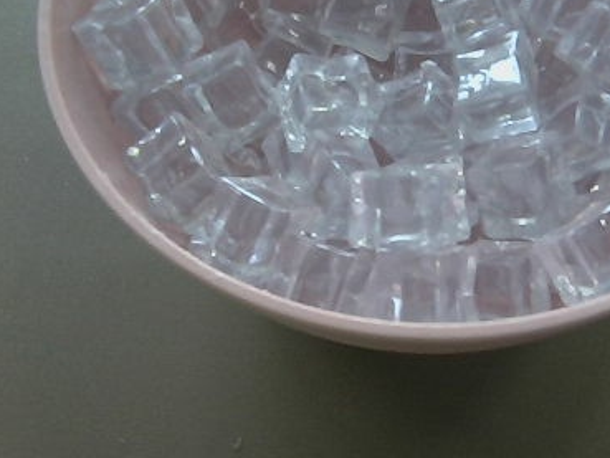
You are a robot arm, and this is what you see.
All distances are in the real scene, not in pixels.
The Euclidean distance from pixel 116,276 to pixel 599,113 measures 18.6 cm.
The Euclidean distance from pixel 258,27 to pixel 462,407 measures 14.7 cm.
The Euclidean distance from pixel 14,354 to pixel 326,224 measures 14.1 cm.
